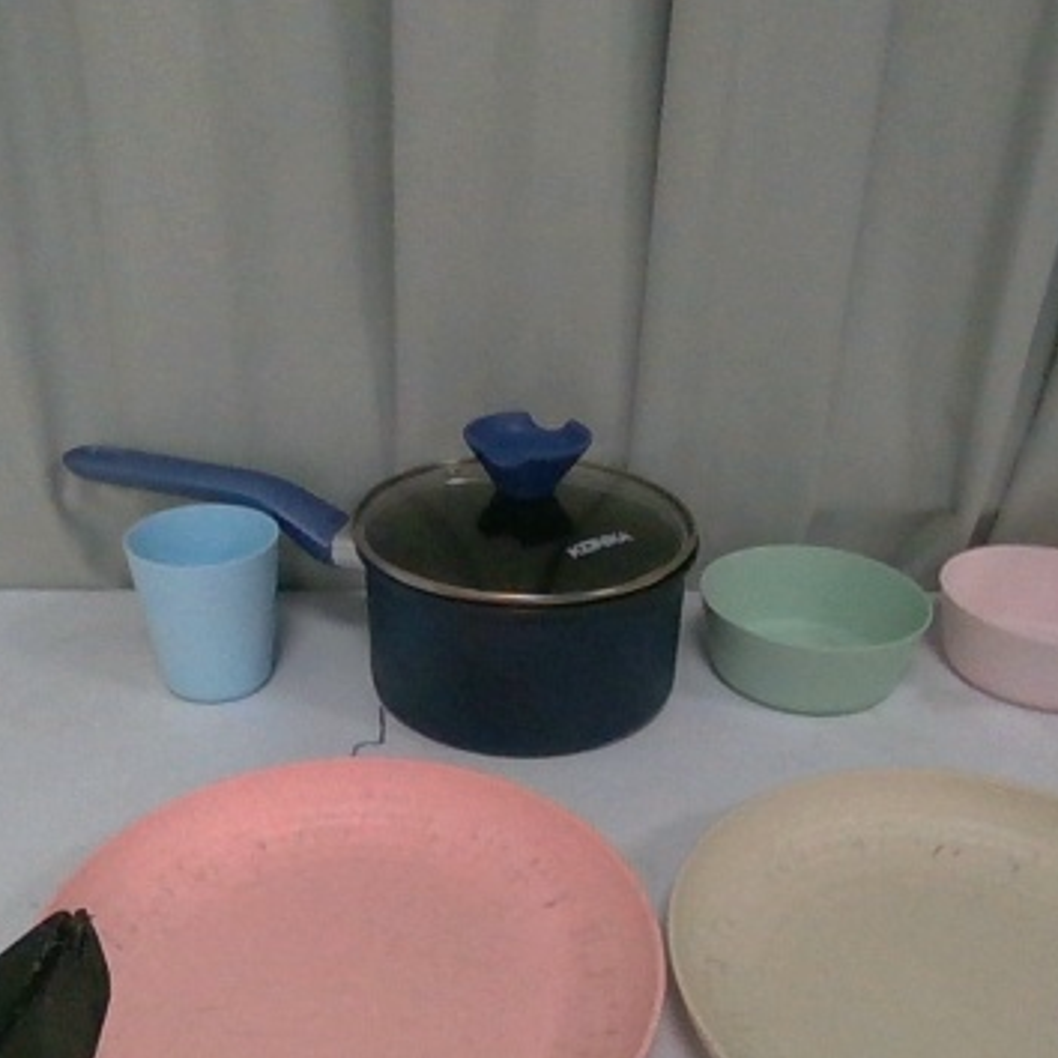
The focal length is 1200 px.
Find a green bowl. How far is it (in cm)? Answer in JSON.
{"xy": [793, 602], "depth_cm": 67.7}
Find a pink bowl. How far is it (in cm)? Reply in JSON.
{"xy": [1017, 596], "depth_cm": 68.0}
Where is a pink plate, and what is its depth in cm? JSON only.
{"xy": [387, 966], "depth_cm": 45.1}
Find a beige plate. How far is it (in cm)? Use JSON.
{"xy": [880, 930], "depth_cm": 46.2}
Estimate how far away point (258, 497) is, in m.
0.623
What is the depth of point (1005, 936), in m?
0.458
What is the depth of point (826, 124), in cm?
54.9
